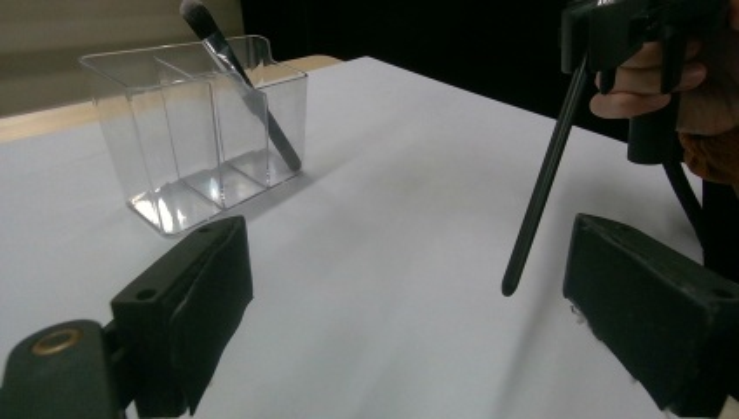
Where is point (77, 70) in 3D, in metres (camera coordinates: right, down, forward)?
(-0.957, -0.456, 1.227)

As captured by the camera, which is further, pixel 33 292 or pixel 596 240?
pixel 33 292

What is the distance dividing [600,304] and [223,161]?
0.232 m

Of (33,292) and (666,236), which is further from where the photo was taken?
(666,236)

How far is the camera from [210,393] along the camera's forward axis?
173mm

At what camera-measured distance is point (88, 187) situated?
0.276 m

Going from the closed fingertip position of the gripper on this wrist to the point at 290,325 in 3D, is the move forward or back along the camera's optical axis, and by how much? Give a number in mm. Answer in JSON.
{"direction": "forward", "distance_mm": 94}

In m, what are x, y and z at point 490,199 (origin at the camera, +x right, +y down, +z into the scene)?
(0.107, -0.009, 0.335)

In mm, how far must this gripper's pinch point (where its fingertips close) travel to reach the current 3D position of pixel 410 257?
153

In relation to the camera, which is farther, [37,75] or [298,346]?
[37,75]

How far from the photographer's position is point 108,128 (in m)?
0.223

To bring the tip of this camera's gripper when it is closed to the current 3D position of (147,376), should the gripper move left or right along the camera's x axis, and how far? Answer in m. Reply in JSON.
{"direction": "left", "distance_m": 0.046}

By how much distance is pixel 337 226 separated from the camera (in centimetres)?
28.1

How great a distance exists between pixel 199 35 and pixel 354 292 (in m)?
0.204

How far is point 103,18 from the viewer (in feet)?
3.998

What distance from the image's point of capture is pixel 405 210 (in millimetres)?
306

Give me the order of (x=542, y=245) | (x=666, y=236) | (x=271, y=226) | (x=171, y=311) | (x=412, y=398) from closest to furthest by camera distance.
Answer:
(x=171, y=311), (x=412, y=398), (x=271, y=226), (x=542, y=245), (x=666, y=236)

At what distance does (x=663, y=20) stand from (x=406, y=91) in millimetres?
388

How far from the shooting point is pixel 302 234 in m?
0.268

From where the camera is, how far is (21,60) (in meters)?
1.111

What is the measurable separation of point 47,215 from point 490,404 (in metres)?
0.296

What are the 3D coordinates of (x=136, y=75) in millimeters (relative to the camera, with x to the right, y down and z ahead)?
(-145, -83, 233)

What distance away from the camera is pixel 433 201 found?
322 mm

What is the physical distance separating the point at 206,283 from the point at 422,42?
3.606ft

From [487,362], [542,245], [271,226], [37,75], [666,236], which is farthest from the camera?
[37,75]

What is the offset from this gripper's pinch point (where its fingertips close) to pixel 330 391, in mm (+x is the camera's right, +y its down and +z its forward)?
(-29, 80, 68)

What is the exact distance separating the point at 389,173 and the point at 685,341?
11.62 inches
